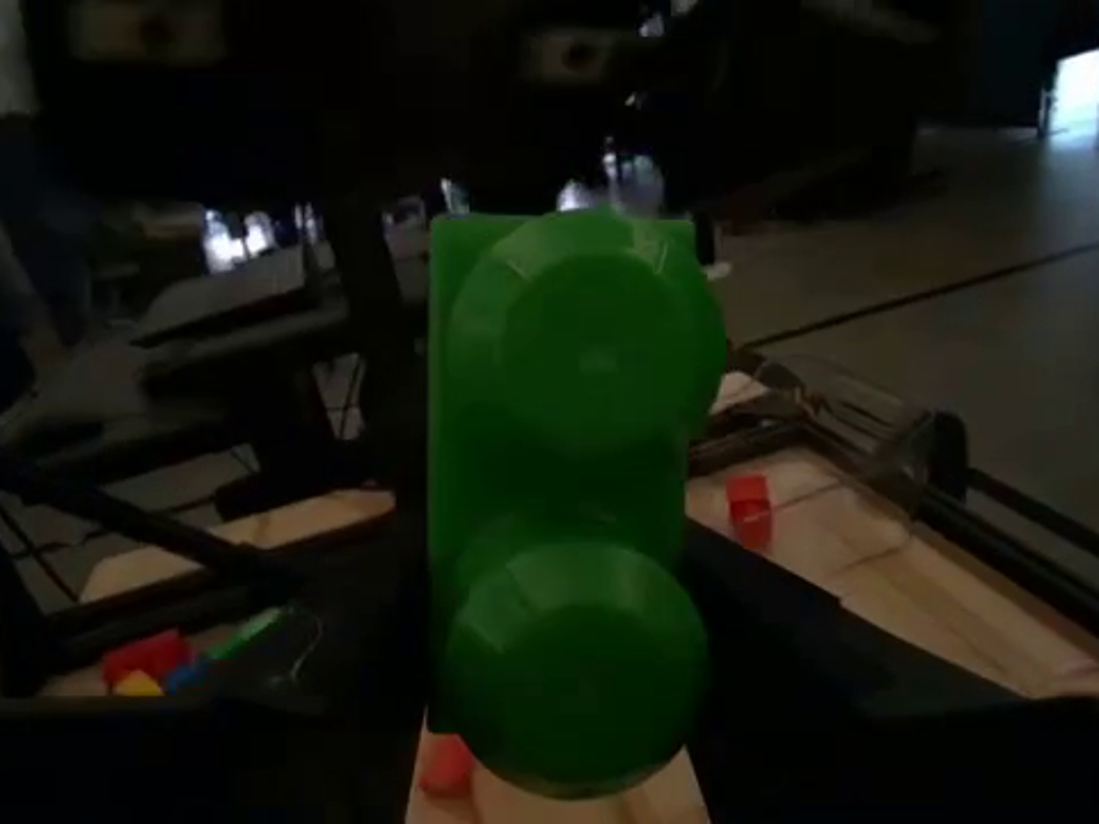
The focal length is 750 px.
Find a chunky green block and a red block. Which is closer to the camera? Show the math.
Chunky green block: pixel (573, 312), depth ≈ 7.0 cm
Red block: pixel (161, 653), depth ≈ 58.7 cm
Compare the depths: 7.0 < 58.7
Answer: chunky green block
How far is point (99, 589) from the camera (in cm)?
73.0
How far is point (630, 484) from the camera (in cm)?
8.4
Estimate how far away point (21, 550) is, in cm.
64.7
